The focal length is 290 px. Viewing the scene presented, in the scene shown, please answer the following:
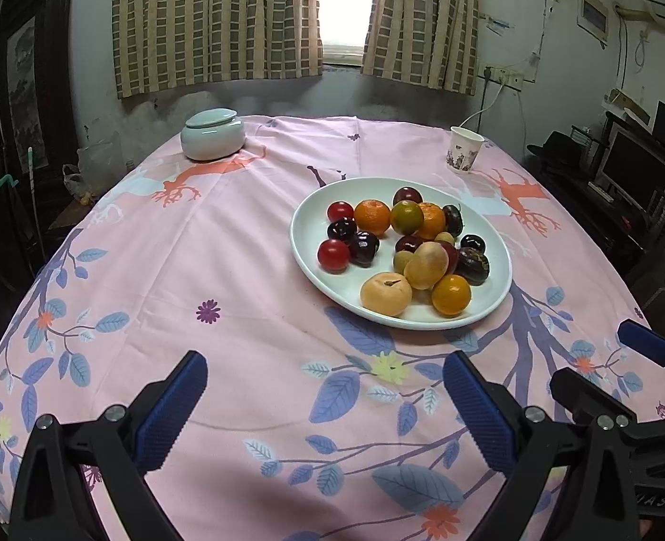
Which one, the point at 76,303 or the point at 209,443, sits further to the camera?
the point at 76,303

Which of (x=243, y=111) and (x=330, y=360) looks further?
(x=243, y=111)

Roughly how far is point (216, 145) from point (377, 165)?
1.027 ft

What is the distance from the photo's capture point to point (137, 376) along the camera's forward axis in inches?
7.84

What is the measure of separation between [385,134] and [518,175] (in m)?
0.331

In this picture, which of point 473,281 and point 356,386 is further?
point 473,281

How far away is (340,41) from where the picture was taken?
920 mm

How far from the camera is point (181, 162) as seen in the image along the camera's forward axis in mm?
510

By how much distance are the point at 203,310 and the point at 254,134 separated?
0.498 metres

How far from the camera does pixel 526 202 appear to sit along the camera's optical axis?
449mm

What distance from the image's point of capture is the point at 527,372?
0.735 ft

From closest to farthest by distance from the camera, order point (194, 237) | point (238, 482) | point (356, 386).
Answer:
1. point (238, 482)
2. point (356, 386)
3. point (194, 237)

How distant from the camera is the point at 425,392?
0.699ft

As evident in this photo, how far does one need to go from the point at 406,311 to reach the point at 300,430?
5.73 inches

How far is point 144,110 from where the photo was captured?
1.008 m

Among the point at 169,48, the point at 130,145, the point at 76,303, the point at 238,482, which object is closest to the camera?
the point at 238,482

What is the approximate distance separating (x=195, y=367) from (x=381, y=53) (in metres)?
1.162

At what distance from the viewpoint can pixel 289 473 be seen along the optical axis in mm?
163

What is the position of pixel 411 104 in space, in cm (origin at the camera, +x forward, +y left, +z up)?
(107.8, -34.2, 71.0)

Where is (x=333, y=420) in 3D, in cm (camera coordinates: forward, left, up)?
(19.6, -0.1, -11.1)

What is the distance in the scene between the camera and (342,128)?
0.651 m

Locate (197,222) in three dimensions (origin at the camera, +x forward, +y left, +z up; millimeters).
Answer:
(361, 182, 64)

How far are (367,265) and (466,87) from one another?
3.468ft
